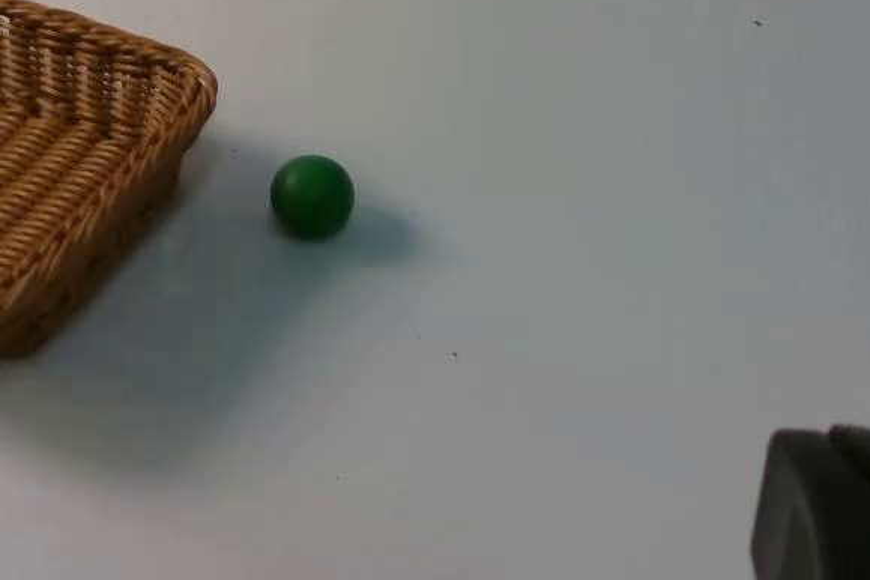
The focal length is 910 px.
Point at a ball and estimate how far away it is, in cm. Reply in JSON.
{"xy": [313, 194], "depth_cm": 48.0}
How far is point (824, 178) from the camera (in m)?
0.563
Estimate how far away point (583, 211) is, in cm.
53.2
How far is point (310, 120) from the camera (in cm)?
56.7
